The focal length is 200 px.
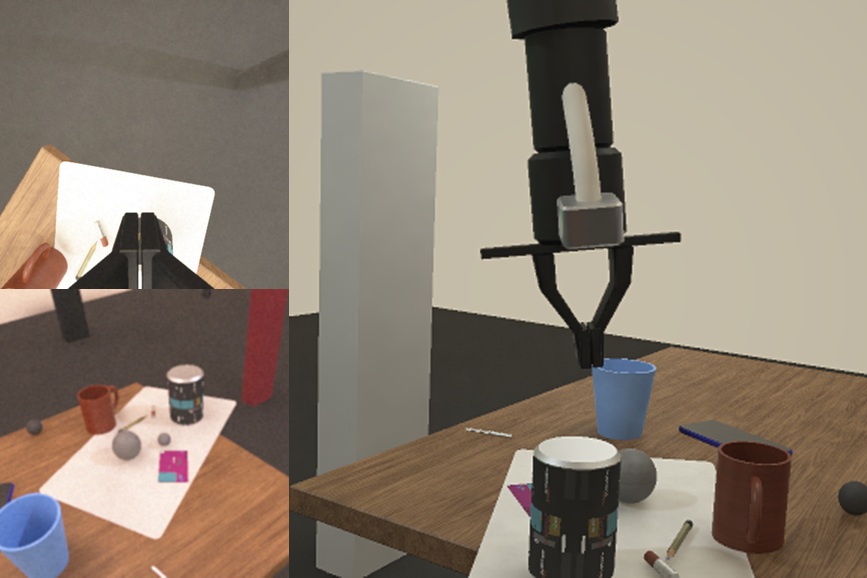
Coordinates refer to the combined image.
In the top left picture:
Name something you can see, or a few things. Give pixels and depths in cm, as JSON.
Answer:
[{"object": "battery", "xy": [101, 233], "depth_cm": 32.5}, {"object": "pencil", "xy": [86, 261], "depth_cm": 33.9}, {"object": "mug", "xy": [41, 271], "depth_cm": 30.4}]

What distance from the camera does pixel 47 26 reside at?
101.6cm

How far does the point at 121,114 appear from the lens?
105.6cm

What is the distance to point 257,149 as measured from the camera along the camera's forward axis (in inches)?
40.08

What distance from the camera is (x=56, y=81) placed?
1.060m

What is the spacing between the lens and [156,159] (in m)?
1.079

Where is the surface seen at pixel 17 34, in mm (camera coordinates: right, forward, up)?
(-664, 1037, 576)

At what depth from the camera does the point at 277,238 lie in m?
1.087

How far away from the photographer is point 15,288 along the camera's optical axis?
26.8cm

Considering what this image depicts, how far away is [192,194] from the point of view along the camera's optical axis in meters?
0.308

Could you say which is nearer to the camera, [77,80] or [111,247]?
[111,247]

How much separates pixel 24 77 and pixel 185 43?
0.858 metres

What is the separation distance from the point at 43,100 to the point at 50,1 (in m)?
0.490

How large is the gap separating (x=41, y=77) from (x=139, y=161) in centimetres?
69.2

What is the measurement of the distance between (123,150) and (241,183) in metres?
0.640

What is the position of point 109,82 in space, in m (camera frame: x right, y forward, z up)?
(-0.181, 1.033, 0.319)
